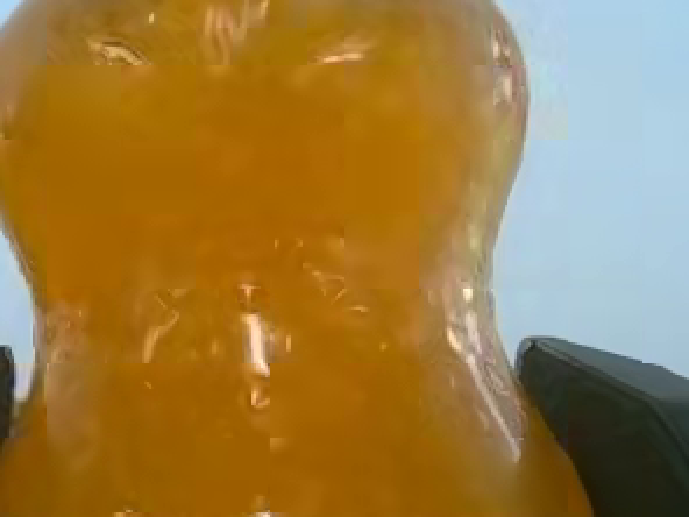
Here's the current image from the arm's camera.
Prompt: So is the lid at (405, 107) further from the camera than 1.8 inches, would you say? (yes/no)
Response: No lid in view, so I can't say.

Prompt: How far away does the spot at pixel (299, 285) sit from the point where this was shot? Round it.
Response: Estimated at 3 inches.

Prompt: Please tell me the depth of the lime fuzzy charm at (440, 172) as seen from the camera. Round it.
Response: I don't see any lime fuzzy charm in this image.

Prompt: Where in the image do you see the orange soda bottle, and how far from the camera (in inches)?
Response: (254, 234), 3 inches

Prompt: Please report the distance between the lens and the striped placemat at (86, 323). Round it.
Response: I can't find the striped placemat in this picture.

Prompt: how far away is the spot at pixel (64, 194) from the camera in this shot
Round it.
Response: The spot at pixel (64, 194) sits about 3 inches away.

